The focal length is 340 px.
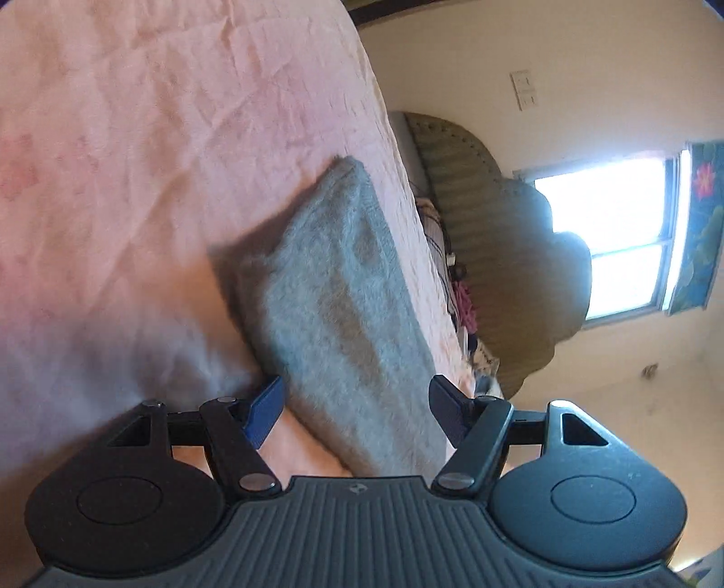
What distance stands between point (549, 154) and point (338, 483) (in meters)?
1.60

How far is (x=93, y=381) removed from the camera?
0.237 feet

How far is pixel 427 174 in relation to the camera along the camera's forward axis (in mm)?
1347

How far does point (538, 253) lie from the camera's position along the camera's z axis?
150.0 cm

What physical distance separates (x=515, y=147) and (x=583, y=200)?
47.0 cm

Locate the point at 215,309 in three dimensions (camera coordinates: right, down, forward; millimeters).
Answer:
(-58, 3, 129)

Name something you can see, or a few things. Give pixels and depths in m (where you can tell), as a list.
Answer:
- pink bed sheet (136, 181): 0.095 m
- padded headboard (521, 272): 1.582 m
- bright window (625, 235)
- folded grey knitted garment (335, 294): 0.203 m

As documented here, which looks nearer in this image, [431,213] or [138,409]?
[138,409]

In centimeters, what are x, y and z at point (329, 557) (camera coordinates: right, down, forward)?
(-0.4, 4.0, 4.1)

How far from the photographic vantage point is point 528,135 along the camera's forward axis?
1185 millimetres

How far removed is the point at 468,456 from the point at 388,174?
49.0cm

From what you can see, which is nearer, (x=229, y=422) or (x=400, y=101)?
(x=229, y=422)

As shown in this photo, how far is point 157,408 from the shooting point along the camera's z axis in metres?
0.09

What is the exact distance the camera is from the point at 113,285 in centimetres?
8.4

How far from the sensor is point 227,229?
143 millimetres

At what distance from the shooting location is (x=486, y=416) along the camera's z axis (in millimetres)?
88

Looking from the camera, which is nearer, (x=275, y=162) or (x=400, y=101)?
(x=275, y=162)

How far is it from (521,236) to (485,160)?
1.365ft
